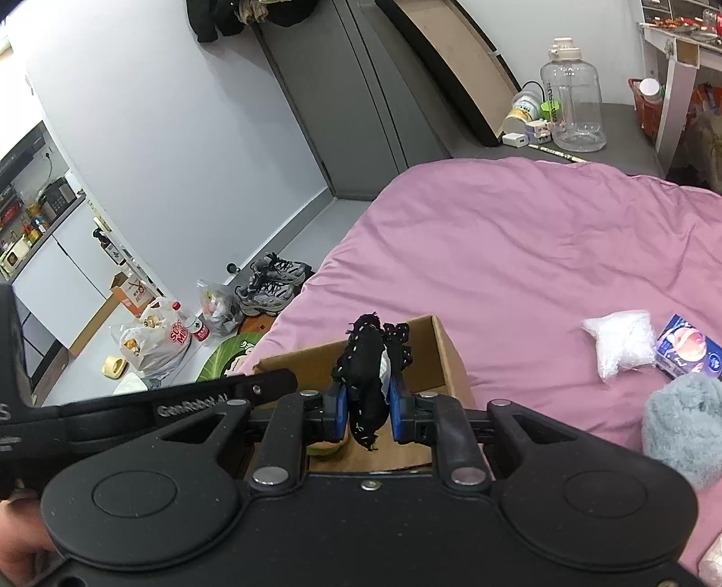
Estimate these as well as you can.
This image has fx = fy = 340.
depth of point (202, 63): 0.959 m
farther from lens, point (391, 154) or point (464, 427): point (391, 154)
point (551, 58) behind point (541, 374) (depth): 0.181 m
